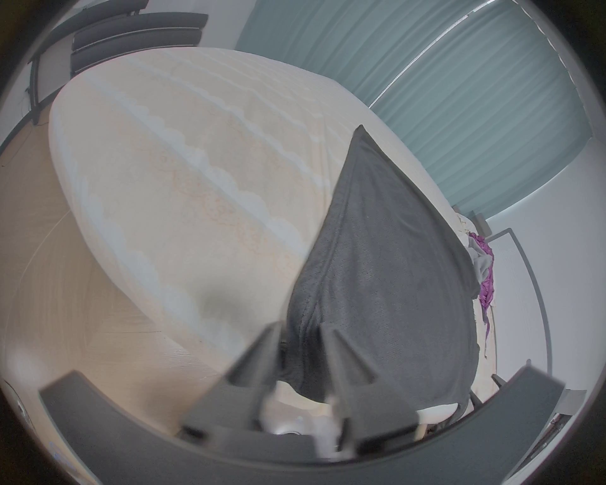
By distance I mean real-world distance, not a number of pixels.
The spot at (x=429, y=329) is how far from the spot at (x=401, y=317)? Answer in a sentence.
The straight-line distance between the spot at (x=401, y=317) and the spot at (x=429, y=329) is 7.6 centimeters.
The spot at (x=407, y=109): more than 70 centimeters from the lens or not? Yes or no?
yes
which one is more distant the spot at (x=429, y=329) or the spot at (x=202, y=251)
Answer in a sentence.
Seen from the camera, of the spot at (x=429, y=329) and the spot at (x=202, y=251) the further one is the spot at (x=429, y=329).
